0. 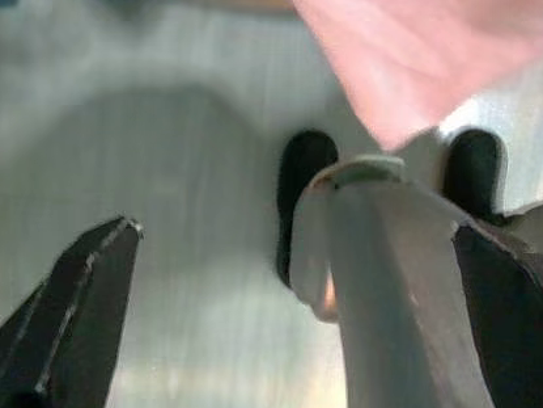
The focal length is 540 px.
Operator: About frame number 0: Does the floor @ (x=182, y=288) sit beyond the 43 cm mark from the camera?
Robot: yep
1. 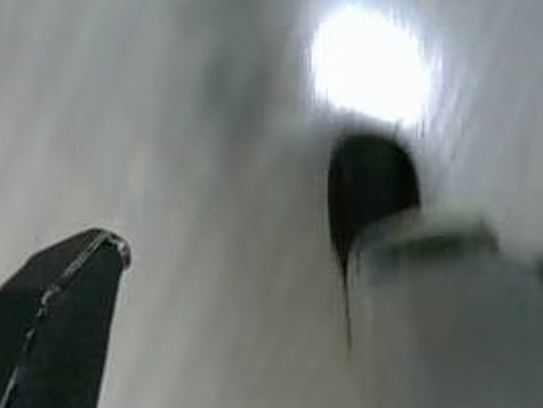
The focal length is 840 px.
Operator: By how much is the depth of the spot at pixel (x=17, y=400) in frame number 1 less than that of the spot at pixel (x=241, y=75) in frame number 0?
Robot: 49.5 cm
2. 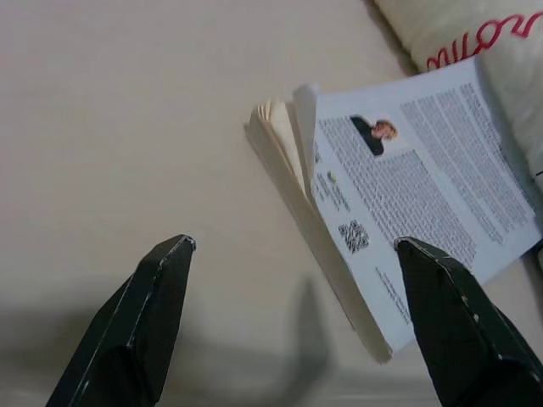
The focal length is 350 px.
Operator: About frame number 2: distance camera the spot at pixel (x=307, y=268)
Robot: 16.3 cm
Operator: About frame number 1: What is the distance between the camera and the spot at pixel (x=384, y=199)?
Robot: 59.3 cm
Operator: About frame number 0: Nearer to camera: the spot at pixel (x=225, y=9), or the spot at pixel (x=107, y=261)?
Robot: the spot at pixel (x=107, y=261)
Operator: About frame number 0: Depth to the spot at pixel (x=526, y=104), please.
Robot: 60.4 cm
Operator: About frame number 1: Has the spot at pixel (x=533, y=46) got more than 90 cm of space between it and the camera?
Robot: nope
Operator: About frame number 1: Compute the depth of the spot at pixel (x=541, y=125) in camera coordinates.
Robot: 59.2 cm
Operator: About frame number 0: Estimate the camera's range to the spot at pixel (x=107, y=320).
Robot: 9.4 cm
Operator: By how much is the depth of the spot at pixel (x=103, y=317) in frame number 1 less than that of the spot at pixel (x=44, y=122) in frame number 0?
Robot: 46.6 cm
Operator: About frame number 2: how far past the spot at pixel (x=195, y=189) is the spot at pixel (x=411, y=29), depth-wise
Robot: 14.7 cm
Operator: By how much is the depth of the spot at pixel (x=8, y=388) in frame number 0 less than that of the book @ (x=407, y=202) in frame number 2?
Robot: 12.9 cm
